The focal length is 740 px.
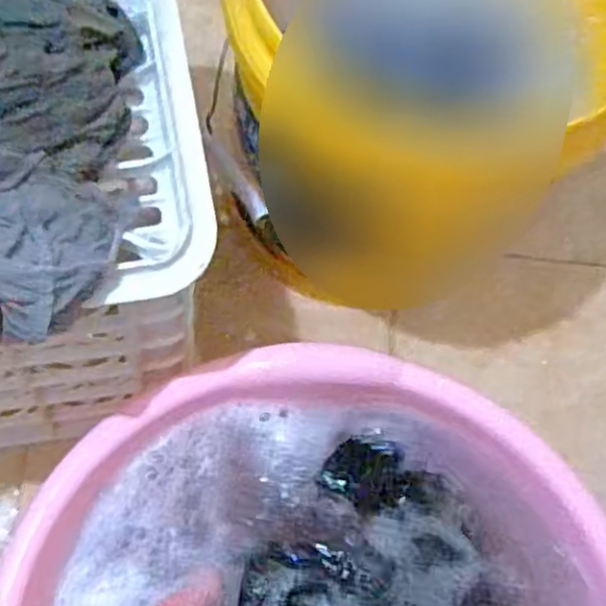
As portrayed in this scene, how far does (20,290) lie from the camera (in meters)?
0.328

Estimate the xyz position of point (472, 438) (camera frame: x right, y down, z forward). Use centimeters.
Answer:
(10.9, 9.2, 49.9)

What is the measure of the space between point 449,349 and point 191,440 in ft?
0.940

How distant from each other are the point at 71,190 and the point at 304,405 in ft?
0.701

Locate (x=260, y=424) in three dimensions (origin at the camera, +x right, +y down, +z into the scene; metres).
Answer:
(-0.029, 0.083, 0.487)

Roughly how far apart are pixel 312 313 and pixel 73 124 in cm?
33.3

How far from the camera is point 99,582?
43.3 cm

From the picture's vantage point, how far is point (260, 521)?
1.502 feet

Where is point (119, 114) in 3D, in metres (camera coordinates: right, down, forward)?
(-0.097, -0.096, 0.393)

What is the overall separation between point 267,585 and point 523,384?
1.077 feet

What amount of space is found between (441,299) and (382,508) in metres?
0.258

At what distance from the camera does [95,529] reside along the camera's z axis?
439mm

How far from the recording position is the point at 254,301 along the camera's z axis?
0.659 meters

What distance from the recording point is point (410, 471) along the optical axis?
1.621ft

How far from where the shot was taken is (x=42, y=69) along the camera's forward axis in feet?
1.191

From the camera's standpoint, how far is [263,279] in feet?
2.162

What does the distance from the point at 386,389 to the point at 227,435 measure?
0.110 metres

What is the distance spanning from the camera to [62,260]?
1.120ft
